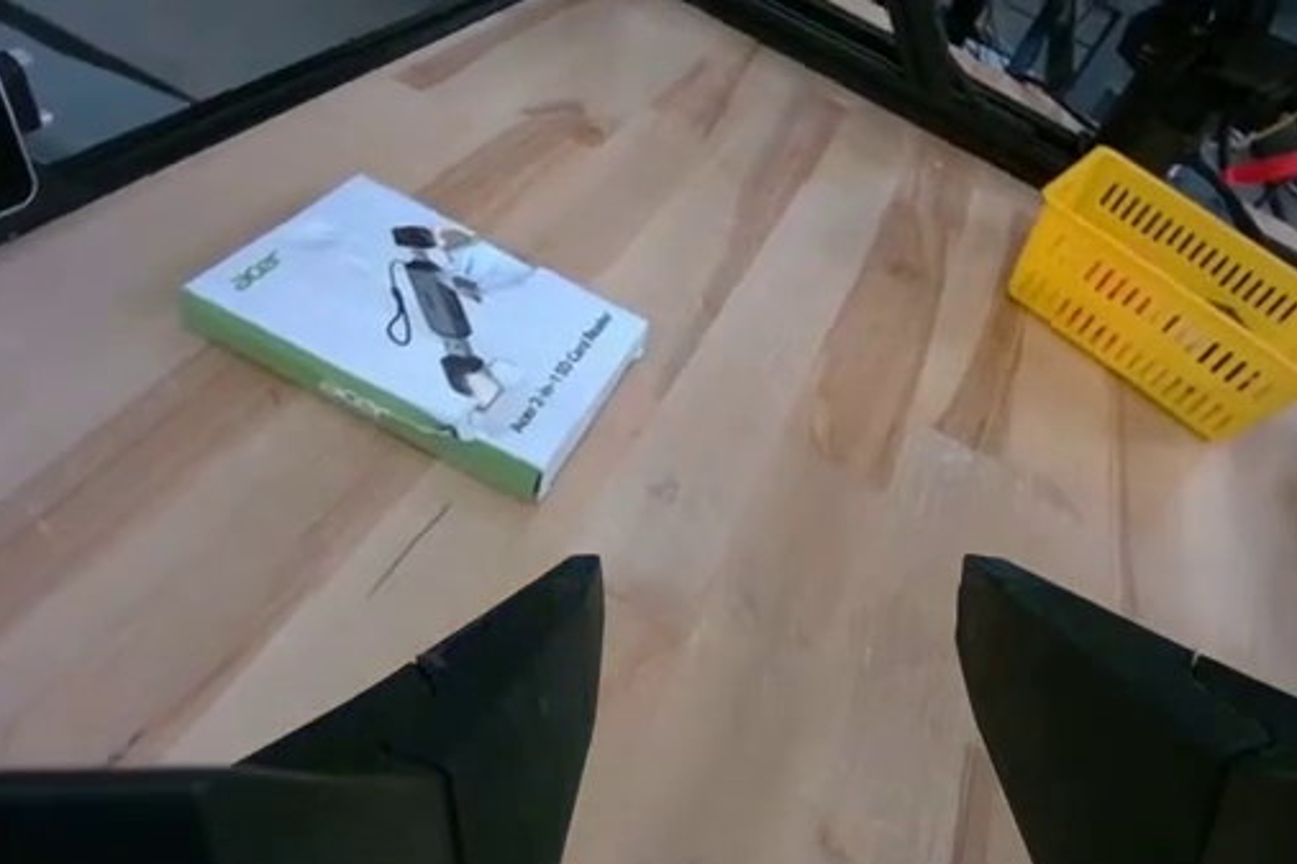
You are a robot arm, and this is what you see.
the box at (442, 334) estimated length	11.4 cm
far object the box at (442, 334) vs the yellow basket at (1147, 280)	The yellow basket
